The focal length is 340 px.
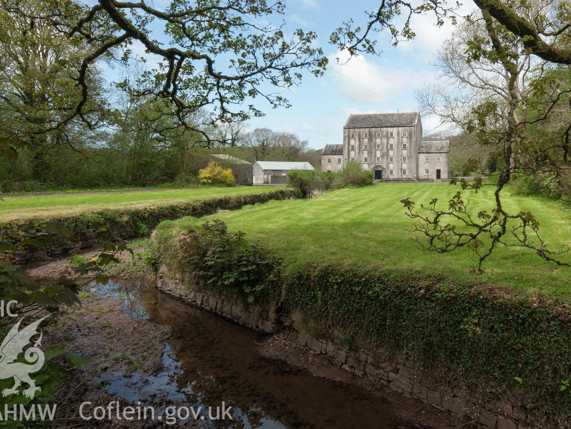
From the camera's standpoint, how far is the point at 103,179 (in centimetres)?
3037

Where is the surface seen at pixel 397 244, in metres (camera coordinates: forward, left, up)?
(7.87, -2.60, -0.69)

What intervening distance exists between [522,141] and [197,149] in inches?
1365

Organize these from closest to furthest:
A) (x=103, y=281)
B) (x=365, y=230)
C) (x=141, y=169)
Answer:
(x=103, y=281)
(x=365, y=230)
(x=141, y=169)

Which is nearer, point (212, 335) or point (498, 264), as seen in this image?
point (498, 264)

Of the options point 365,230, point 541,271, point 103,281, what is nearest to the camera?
point 103,281

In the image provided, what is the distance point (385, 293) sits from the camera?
549cm

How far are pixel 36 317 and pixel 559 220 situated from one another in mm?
11977

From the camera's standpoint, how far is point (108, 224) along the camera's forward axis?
13875 millimetres

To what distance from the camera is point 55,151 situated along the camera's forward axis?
2616 centimetres

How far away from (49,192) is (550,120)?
30390mm

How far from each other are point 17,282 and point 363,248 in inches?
247

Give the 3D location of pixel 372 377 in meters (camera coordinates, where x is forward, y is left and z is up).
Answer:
(5.54, -1.41, -2.66)

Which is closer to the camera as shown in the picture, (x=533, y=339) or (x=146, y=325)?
(x=533, y=339)

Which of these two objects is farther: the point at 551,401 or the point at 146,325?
the point at 146,325

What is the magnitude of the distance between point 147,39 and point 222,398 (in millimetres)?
6420

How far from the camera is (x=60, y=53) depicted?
21.4m

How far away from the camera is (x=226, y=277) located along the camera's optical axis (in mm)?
7753

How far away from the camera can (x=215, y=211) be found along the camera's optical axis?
19308 mm

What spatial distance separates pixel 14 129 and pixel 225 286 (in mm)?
5818

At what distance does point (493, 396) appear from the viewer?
175 inches

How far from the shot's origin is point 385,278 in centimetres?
569

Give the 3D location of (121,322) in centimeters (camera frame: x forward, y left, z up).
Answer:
(781, 384, -251)
